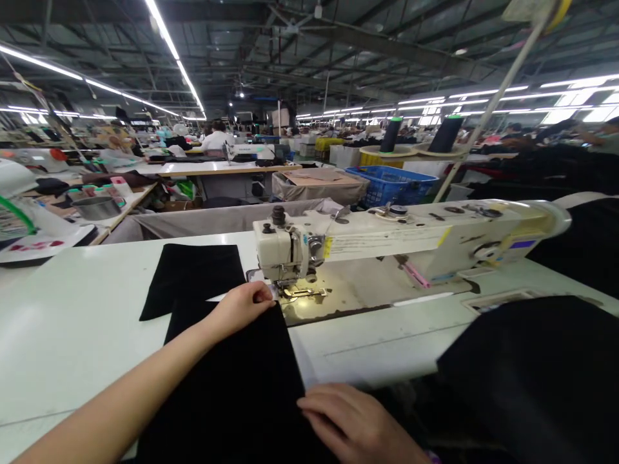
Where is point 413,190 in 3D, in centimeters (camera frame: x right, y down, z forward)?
(78.5, -42.3, 162.1)

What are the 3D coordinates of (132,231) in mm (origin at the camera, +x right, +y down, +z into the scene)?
(-782, -1, 804)

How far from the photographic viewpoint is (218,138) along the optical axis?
7.855 feet

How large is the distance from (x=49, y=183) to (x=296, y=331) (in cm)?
177.1

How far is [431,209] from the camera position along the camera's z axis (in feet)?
1.238

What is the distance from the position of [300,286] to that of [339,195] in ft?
3.802

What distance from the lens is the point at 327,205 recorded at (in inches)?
43.51

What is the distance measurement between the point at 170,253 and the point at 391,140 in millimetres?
702

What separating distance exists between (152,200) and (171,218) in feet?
2.522

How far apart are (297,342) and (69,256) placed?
0.715 m

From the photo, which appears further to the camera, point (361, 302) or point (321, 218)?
point (361, 302)

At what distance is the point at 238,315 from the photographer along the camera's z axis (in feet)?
0.973

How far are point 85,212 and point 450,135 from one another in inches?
54.07

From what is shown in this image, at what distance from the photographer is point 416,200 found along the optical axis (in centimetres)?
184.5

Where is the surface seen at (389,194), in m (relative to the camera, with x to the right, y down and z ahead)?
(0.603, -0.378, 1.606)

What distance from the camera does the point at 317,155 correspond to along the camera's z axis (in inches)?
247.43

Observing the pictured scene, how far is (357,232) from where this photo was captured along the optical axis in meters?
0.296

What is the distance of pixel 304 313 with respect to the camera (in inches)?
14.78

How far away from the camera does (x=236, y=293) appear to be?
1.072ft
